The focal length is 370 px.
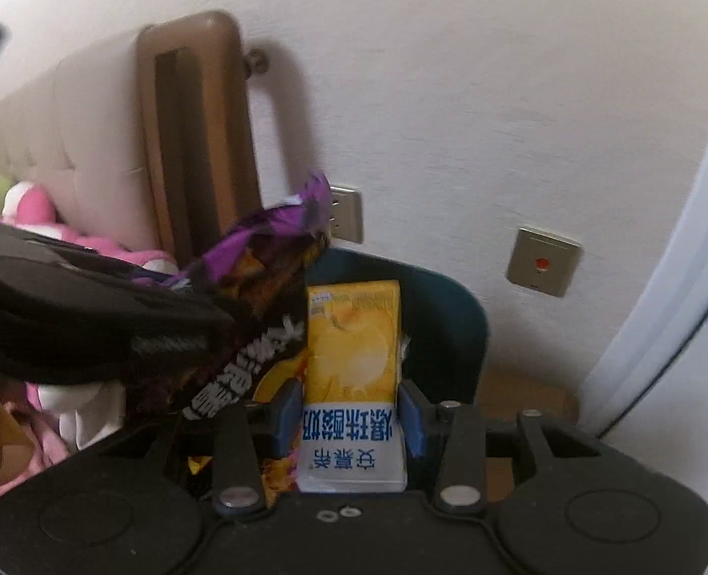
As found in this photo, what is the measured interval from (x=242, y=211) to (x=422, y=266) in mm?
256

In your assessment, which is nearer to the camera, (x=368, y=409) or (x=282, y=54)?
(x=368, y=409)

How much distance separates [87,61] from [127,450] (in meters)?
0.605

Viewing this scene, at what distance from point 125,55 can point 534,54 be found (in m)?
0.489

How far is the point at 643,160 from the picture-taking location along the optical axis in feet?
0.942

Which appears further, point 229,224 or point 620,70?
point 229,224

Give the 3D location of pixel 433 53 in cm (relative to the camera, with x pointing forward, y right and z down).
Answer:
(32.0, 8.2, -24.0)

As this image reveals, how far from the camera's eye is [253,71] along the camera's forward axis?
1.288ft

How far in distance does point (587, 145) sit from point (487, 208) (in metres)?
0.146

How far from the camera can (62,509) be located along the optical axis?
0.129 ft

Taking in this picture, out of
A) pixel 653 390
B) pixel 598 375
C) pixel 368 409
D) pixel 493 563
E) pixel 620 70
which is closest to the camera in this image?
pixel 493 563

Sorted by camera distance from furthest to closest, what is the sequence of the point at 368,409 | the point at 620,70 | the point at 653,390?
the point at 653,390 > the point at 620,70 > the point at 368,409

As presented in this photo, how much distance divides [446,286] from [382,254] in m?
0.257

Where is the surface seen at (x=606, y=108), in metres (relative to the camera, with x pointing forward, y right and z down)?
(0.275, 0.251, -0.181)

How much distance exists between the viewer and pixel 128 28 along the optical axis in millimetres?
402

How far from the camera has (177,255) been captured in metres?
0.561

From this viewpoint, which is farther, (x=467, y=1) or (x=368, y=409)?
(x=467, y=1)

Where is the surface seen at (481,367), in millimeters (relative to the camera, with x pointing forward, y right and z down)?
(225, 82, 51)

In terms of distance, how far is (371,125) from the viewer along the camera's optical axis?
40.7cm

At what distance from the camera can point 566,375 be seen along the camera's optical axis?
52.7 cm

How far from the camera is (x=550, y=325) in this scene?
486mm

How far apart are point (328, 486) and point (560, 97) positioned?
380 millimetres

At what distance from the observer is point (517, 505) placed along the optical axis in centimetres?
5.1
